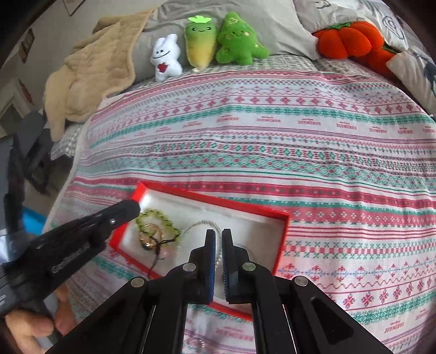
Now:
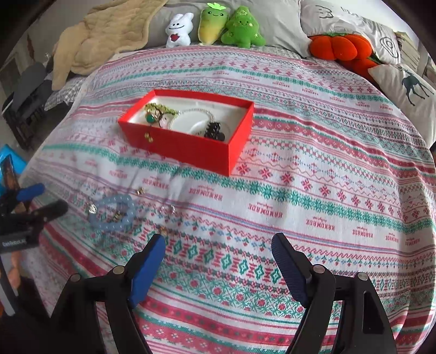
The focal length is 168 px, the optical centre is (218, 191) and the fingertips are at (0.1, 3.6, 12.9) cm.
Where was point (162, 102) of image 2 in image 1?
[158, 203]
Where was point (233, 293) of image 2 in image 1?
out of view
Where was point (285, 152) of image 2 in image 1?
[329, 264]
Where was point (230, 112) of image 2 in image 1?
[255, 225]
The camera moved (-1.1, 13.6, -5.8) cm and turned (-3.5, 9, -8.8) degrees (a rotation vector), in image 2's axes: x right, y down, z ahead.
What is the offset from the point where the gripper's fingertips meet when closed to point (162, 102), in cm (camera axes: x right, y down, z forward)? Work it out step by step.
Same point in image 1: (158, 203)
Lens distortion: too large to triangulate
Estimated depth ~ 23.8 cm
Right of the camera ~ -9.2 cm
Down from the camera ~ -14.7 cm
From the fingertips = (right, down, depth) - fingertips = (-9.2, -14.7, 23.8) - (0.1, 3.6, 12.9) = (-9.3, -18.3, 10.9) cm
Would closing now pinch that exact spot? no
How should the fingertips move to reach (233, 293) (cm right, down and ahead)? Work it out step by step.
Same point in image 1: out of view, so can't triangulate
Estimated depth ~ 13.4 cm
Right of the camera ~ 1.3 cm
Down from the camera ~ 9.4 cm
From the fingertips = (right, down, depth) - fingertips = (1.3, 9.4, 13.4) - (0.1, 3.6, 12.9) = (1.2, 5.8, 0.5) cm
Would closing now pinch that exact spot? no
